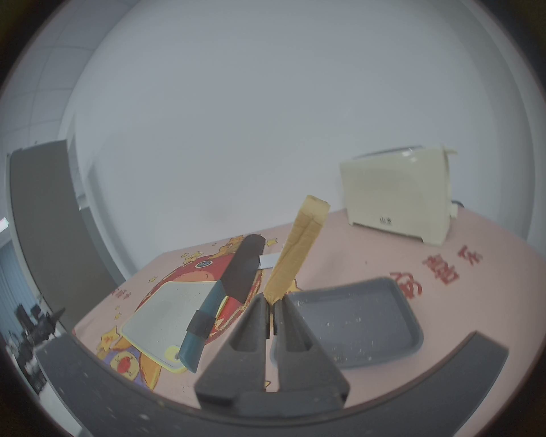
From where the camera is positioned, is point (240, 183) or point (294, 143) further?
point (240, 183)

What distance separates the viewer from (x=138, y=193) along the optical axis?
0.583 meters

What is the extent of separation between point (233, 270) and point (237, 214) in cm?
32.4

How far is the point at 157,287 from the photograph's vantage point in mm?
345

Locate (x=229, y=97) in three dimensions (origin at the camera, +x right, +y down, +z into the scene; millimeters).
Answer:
(-142, -402, 397)

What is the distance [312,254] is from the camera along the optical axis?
0.295 metres

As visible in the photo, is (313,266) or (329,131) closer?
(313,266)

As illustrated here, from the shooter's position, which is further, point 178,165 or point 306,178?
point 178,165

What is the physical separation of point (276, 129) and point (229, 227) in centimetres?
38.5

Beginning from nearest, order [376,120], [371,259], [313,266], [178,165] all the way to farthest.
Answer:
[371,259], [313,266], [376,120], [178,165]

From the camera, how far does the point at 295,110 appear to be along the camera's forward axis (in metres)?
0.388

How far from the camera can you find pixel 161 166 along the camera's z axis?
1.689ft

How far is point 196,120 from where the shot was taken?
1.429ft

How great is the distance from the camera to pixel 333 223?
393mm

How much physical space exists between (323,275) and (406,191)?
0.663 feet

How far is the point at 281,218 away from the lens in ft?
1.672

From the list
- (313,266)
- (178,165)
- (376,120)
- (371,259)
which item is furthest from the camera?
(178,165)

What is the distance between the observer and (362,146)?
1.271 ft

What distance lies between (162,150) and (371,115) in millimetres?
782

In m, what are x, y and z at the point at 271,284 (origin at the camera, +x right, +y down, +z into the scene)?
(-0.001, 0.035, 0.073)

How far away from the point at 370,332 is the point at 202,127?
2.142ft

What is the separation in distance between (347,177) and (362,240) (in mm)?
141

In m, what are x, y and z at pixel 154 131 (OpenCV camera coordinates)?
(-0.502, -0.369, 0.466)
